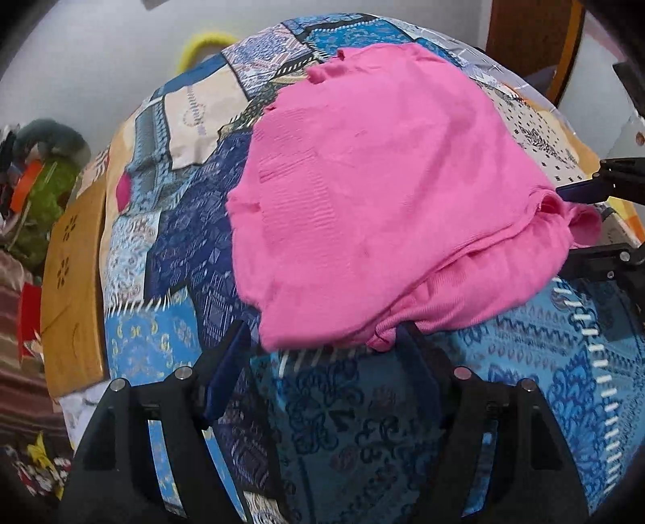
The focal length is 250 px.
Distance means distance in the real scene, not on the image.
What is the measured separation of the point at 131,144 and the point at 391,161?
0.527 metres

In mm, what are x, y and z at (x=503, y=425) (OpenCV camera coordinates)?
(60, 55, 51)

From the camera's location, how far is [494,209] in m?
0.116

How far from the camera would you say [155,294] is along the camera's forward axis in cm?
20.7

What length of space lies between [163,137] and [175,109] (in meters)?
0.076

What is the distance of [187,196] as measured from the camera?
25.5 cm

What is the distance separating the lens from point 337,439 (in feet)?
0.342

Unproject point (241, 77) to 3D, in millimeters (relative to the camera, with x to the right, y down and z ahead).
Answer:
(-163, -362, 376)

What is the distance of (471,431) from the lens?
46 millimetres

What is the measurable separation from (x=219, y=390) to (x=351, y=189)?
131mm

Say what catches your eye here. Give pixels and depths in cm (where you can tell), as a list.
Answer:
- pink knit garment (375, 177): 15.1 cm
- yellow handle (201, 44)
- patchwork bedspread (524, 355): 7.9 cm
- tan wooden board (76, 282)
- green cloth (44, 202)

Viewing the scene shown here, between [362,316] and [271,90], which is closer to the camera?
[362,316]

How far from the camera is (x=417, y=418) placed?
9.3cm

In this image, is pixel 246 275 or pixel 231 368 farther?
pixel 246 275

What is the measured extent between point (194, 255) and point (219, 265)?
0.143ft

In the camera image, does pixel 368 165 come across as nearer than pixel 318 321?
No

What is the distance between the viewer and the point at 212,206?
211mm

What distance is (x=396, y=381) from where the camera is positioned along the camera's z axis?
0.106m
